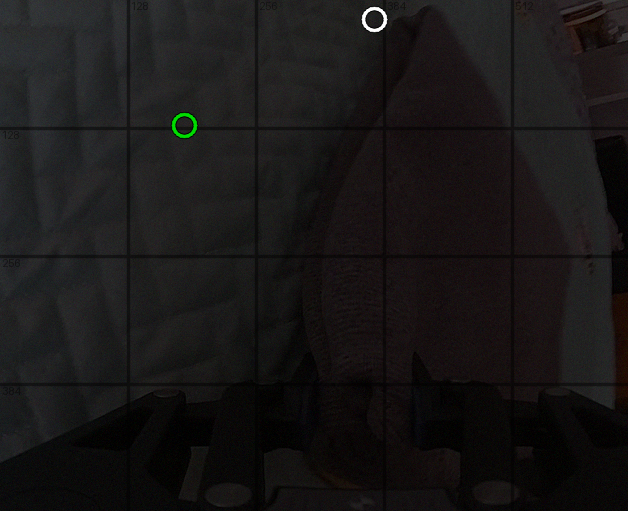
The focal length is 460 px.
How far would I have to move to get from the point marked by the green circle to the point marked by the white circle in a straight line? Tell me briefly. Just about 7.6 inches.
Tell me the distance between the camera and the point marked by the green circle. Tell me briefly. I'd estimate 6.1 inches.
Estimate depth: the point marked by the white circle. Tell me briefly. That's 11.1 inches.
